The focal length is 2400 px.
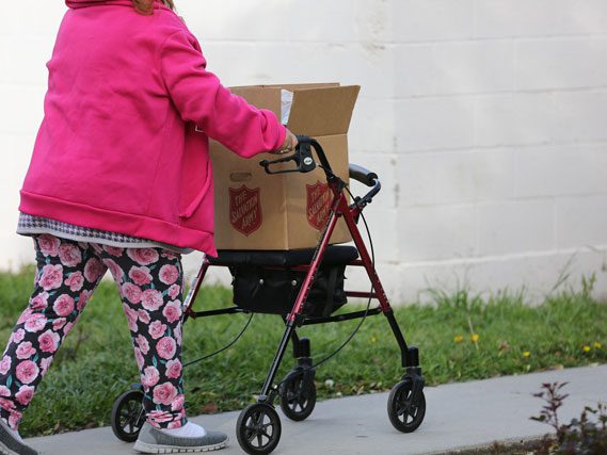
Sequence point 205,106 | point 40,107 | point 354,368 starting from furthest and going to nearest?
point 40,107 → point 354,368 → point 205,106

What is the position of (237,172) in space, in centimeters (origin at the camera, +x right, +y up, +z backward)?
(-24, 20, -854)

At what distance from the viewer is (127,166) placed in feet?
25.4

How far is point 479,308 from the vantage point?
40.8 feet

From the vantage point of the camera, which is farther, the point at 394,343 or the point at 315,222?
the point at 394,343

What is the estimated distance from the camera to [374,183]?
8.91 metres

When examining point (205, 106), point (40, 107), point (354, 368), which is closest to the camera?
point (205, 106)

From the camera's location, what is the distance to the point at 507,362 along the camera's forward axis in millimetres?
10826

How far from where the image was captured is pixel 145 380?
8179mm

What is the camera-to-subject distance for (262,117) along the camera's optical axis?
792 cm

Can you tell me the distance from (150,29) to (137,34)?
5cm

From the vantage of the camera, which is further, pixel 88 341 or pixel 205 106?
pixel 88 341

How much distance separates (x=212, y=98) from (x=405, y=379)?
1.66 meters

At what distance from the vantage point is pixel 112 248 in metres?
7.93

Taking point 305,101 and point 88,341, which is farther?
point 88,341

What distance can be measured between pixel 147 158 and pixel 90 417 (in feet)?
5.96

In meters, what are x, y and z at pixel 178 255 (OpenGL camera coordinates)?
(-0.42, -0.09, -8.15)

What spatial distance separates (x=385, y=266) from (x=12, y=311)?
6.54 feet

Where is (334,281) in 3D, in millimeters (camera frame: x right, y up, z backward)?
(111, -196, -8647)

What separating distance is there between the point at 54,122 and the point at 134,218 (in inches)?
17.3

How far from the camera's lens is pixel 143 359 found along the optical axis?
814cm

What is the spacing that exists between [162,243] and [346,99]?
1025mm

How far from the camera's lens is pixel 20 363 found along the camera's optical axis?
788cm
